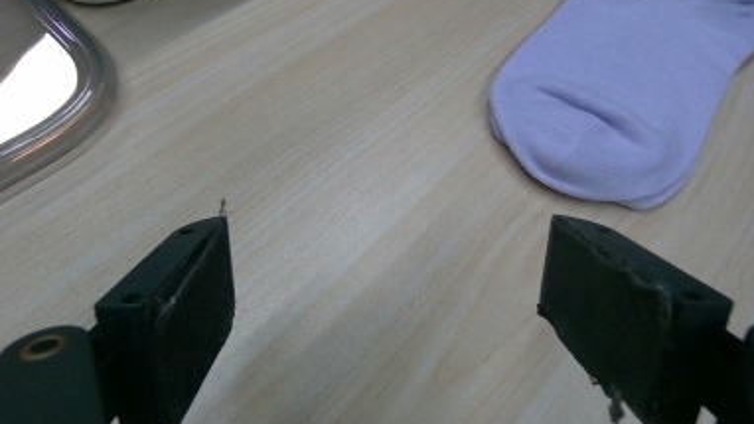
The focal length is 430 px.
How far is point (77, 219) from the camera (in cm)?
13.7
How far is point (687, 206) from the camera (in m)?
0.17
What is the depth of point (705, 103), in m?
0.19
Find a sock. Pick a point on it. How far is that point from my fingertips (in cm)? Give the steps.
Where the fingertips would meet: pixel (391, 237), depth ≈ 11.4 cm
Sock: pixel (612, 83), depth ≈ 19.3 cm
Ahead = object depth − fingertip depth = 19.3 − 11.4 = 7.9 cm
Right of the fingertips ≈ 10.7 cm
Down from the fingertips ≈ -6.4 cm
Straight-line distance = √(ahead² + right² + down²) = √(7.9² + 10.7² + (-6.4)²) = 14.8 cm
